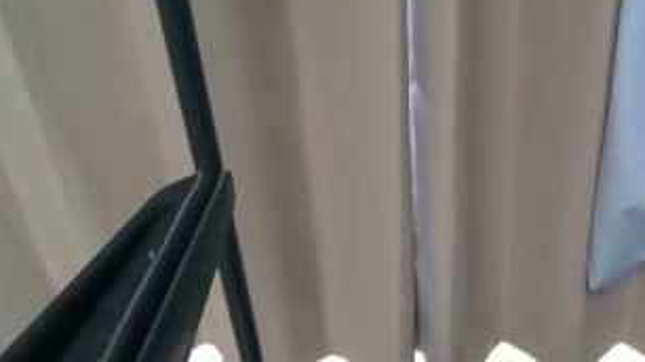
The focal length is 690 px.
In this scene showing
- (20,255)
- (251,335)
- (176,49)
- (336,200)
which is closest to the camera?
(176,49)

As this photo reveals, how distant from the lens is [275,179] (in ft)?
2.72

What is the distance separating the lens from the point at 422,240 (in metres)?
0.81

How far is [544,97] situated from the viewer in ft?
2.36

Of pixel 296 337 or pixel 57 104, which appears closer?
pixel 57 104

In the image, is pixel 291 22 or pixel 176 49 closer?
pixel 176 49

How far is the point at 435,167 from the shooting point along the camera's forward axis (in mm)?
739

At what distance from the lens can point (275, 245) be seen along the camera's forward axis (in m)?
0.88

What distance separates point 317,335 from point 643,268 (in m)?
0.46

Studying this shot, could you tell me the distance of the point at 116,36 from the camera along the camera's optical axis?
0.75 m

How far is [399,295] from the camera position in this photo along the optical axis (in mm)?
850

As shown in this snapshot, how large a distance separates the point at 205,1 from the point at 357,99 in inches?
6.81

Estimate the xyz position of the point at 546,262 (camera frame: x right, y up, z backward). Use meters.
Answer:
(0.282, -0.100, -0.835)

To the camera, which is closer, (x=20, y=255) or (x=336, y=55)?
(x=336, y=55)

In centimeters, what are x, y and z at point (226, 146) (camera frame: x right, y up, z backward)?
(-10.0, 3.8, -78.3)

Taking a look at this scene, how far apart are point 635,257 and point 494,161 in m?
0.20

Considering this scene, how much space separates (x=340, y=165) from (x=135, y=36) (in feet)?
0.81

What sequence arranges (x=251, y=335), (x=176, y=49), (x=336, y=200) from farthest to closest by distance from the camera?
1. (x=336, y=200)
2. (x=251, y=335)
3. (x=176, y=49)

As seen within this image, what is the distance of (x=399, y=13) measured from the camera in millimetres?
644

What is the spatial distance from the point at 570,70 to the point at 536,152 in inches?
4.41

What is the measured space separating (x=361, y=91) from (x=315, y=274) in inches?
12.03

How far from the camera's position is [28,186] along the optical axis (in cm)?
87.4

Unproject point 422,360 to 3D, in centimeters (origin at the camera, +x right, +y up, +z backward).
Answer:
(14.4, -25.5, -96.6)
